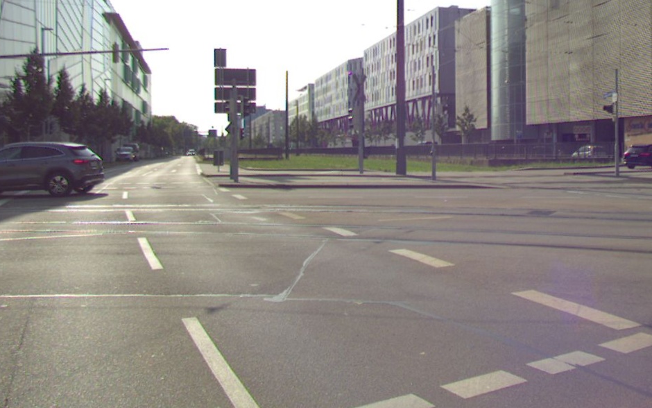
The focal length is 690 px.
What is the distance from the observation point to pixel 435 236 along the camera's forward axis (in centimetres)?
1042

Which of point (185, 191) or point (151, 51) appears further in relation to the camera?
point (151, 51)

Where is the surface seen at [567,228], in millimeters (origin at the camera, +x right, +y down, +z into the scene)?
(3968, 404, 11083)

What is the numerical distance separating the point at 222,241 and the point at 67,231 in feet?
12.1

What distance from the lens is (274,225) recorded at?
41.4 ft

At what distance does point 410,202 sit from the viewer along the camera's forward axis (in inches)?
690

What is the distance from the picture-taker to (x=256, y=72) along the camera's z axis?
34453 millimetres

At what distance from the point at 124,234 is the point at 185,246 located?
221 cm

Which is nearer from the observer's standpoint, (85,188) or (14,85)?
(85,188)

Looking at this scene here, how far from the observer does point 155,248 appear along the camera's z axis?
10.1m

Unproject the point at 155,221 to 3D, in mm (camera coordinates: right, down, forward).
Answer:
(-3275, 291, 14021)

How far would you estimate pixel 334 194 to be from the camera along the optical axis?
20931 mm

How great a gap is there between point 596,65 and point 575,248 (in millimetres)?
73291

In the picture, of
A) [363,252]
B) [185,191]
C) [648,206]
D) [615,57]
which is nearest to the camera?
[363,252]

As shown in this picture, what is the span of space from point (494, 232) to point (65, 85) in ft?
144

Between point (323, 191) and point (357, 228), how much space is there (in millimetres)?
10657

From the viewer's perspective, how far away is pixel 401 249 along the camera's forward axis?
370 inches

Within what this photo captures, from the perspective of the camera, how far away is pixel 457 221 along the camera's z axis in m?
12.6

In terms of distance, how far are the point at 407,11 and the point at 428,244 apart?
22.4m

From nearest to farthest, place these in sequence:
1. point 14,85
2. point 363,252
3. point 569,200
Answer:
1. point 363,252
2. point 569,200
3. point 14,85

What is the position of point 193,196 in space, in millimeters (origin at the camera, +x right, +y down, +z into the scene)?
(-3833, -255, 20926)

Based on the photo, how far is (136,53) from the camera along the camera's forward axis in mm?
31447
